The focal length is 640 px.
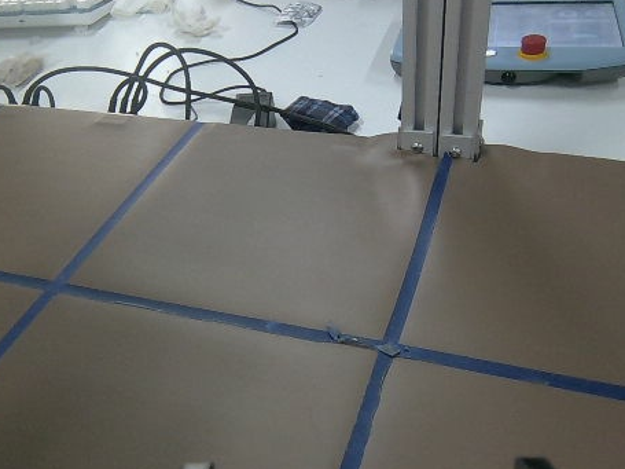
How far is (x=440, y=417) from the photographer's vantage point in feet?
1.143

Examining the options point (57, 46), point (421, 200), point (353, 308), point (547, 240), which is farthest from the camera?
point (57, 46)

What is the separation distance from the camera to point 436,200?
499 mm

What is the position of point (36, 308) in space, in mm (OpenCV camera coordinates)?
(-193, 52, 447)

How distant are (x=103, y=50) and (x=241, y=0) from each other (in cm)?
25.4

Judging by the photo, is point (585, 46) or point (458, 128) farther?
point (585, 46)

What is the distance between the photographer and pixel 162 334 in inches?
16.35

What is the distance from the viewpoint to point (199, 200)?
20.86 inches

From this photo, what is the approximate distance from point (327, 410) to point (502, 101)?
528 mm

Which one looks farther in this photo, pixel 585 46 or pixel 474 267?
pixel 585 46

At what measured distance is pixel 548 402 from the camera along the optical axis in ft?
1.146

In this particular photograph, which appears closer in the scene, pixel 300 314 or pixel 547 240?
pixel 300 314

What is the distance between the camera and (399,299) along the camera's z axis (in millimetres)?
420

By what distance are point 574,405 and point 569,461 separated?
0.036 m

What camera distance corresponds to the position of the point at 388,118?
75.2 cm

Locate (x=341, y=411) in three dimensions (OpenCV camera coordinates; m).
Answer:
(0.016, 0.100, 0.356)

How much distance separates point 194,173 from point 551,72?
0.456m

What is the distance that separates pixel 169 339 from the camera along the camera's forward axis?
0.411 meters

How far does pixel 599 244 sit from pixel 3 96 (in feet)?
2.568

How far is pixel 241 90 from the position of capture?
32.80 inches

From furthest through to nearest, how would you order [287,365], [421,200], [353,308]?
[421,200] → [353,308] → [287,365]

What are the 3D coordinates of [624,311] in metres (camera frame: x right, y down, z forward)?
(0.194, 0.048, 0.395)

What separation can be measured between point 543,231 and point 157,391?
288 mm
